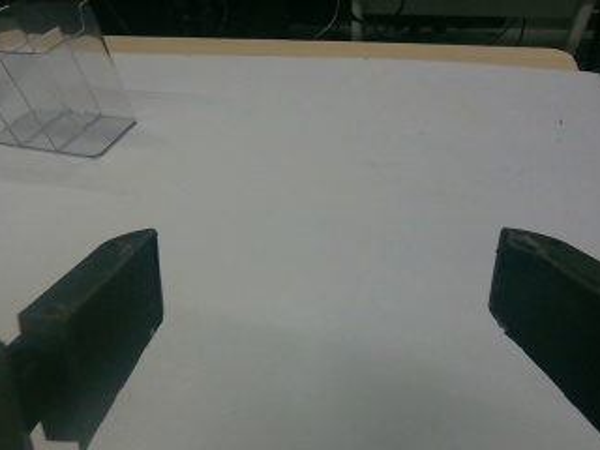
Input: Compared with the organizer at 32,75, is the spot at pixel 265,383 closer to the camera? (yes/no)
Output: Yes.
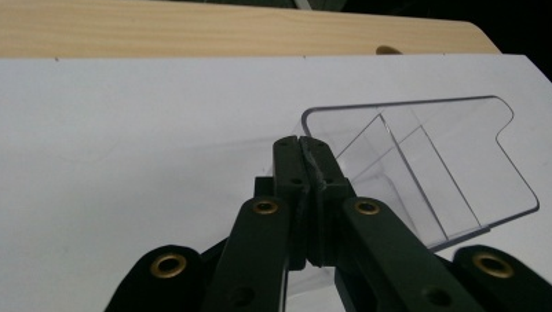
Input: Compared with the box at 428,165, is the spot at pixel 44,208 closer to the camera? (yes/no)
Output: Yes.
